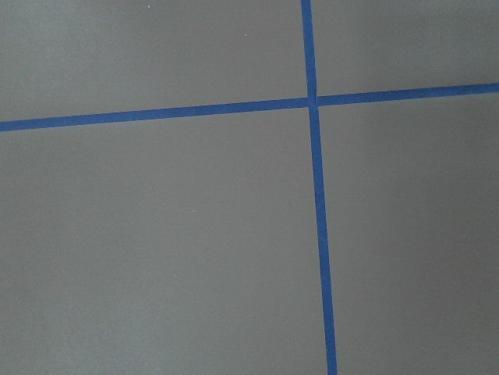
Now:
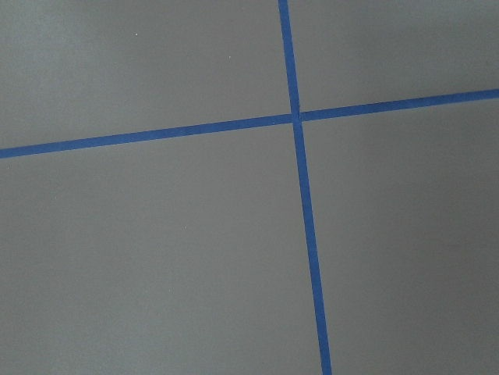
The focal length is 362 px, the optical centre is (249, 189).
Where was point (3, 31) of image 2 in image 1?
out of view
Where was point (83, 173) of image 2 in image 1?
[89, 150]
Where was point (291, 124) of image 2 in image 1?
[307, 109]
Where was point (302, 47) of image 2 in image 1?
[322, 27]
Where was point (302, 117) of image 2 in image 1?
[318, 102]
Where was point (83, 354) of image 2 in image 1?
[83, 336]
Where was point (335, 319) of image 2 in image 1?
[343, 311]
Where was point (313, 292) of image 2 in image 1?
[322, 283]
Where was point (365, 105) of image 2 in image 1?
[385, 92]
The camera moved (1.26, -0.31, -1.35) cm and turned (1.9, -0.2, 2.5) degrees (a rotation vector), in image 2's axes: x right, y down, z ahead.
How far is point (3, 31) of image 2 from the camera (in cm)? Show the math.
Match in image 1: out of view, so can't triangulate
Depth by eye ~ 39.4 cm
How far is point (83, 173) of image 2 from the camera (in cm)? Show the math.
Match in image 1: (89, 150)
Lens distortion: small
Corrected for the turn = (89, 150) rotated by (-1.9, 0.2, -2.5) degrees = (90, 169)
Shift in x = 90 - 83 = 7 px, too small to triangulate
Depth by eye ~ 38.9 cm
